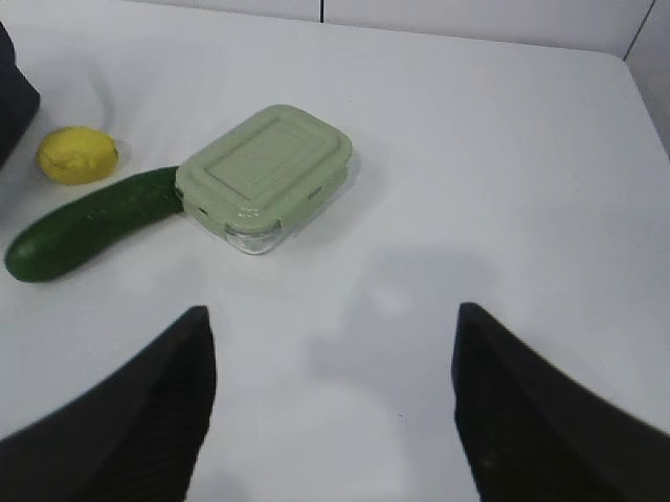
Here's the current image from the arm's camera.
Weighing the lunch box located at (267, 174) against pixel (642, 28) for camera distance, the nearer is the lunch box located at (267, 174).
Weighing pixel (414, 124) against the cucumber located at (89, 222) for camera distance, the nearer is the cucumber located at (89, 222).
Weighing the lemon located at (76, 154) against pixel (353, 84) for camera distance, the nearer is the lemon located at (76, 154).
Weighing pixel (32, 200) against pixel (110, 28) for camera distance, the nearer is pixel (32, 200).
Weighing pixel (542, 414) against pixel (458, 286) for camera distance, the nearer is pixel (542, 414).
distance from the cucumber located at (89, 222) to the lemon located at (76, 154) is roughly 0.08 metres
